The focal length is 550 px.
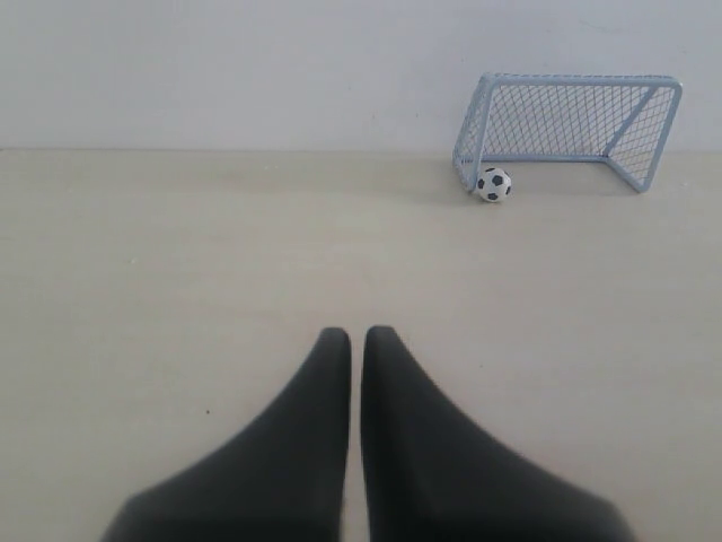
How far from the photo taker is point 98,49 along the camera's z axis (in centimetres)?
62.0

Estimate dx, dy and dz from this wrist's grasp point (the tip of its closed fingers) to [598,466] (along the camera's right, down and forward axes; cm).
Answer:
(13.5, 9.4, 19.9)

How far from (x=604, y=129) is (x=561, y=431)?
0.46 meters

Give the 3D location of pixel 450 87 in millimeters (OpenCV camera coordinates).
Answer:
(110, -191, 670)

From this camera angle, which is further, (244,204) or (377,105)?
(377,105)

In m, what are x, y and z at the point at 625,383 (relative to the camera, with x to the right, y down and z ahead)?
(0.178, 0.092, 0.374)

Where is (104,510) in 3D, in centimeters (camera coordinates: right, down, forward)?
(-13.5, 14.0, 29.7)

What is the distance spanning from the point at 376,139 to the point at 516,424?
1.437 ft

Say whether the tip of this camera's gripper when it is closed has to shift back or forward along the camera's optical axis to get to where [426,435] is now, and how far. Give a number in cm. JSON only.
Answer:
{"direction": "back", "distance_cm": 4.2}

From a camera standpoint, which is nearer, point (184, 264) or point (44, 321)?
point (44, 321)

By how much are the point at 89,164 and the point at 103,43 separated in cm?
13.5

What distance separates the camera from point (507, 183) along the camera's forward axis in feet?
1.88

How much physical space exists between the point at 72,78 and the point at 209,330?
1.297 feet

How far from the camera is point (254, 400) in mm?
358

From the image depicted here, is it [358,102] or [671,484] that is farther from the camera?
[358,102]

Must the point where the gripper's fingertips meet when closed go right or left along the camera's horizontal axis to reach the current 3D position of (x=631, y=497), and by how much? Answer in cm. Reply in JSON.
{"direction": "right", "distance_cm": 14.5}

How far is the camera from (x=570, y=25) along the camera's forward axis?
2.103ft

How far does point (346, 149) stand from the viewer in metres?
0.70

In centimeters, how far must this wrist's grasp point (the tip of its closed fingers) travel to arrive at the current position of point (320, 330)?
30.2

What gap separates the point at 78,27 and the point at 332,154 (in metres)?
0.31

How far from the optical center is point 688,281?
476 mm

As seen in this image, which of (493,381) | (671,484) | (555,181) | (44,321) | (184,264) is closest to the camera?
(671,484)

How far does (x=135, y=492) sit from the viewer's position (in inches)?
11.96

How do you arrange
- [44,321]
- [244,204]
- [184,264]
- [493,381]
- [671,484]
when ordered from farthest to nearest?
[244,204] → [184,264] → [44,321] → [493,381] → [671,484]

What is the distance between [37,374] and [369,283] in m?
0.25

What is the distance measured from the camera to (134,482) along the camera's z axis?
0.31 meters

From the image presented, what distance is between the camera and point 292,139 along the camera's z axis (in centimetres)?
69.1
